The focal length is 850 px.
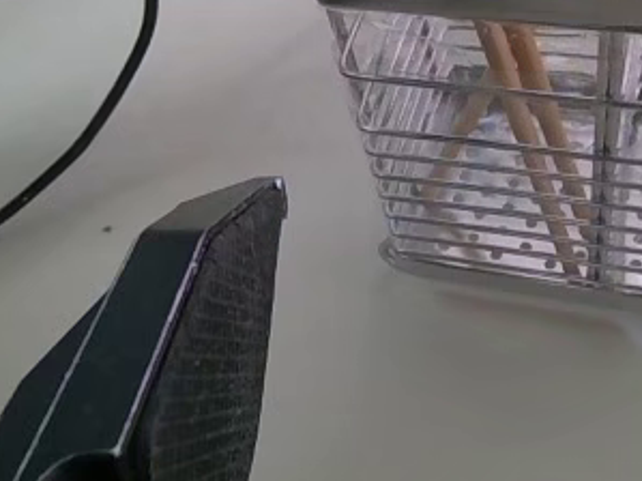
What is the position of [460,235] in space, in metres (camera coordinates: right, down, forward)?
(0.042, -0.002, 0.254)

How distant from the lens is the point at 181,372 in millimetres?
69

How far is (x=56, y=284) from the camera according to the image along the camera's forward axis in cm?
31.6

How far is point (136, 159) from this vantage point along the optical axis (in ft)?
1.114

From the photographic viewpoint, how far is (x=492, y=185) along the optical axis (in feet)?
0.750

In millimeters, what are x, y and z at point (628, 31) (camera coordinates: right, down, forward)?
(59, -40, 157)

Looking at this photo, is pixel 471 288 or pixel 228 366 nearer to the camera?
pixel 228 366

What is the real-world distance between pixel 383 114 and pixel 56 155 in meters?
0.181

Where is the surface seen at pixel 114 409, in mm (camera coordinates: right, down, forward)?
(-14, 12, 63)

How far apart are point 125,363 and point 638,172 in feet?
0.539

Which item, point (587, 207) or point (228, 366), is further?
point (587, 207)

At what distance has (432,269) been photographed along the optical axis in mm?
275

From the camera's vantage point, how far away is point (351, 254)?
298 mm

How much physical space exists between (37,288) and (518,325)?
0.171 metres

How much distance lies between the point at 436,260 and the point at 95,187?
143 mm

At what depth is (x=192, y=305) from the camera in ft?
0.236

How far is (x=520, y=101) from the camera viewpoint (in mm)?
195

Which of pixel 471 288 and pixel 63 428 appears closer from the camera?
pixel 63 428

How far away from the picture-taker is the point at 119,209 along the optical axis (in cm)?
32.8

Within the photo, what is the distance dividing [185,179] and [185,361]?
0.264m
